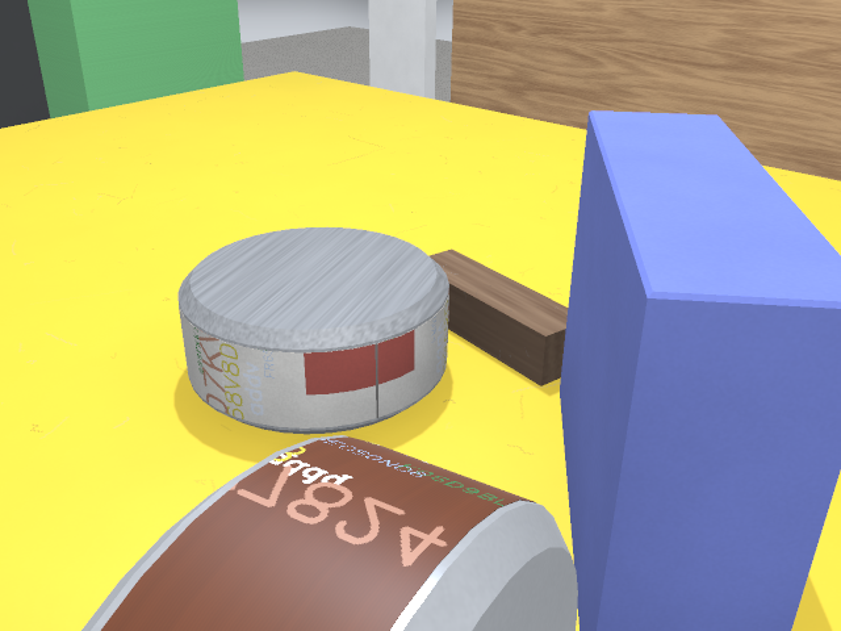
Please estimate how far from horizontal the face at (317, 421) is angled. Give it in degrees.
about 89°
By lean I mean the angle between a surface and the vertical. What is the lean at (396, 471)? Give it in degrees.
about 66°
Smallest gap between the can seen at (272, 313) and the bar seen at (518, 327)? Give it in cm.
about 0.9 centimeters
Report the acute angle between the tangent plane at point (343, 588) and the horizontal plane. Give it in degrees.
about 3°
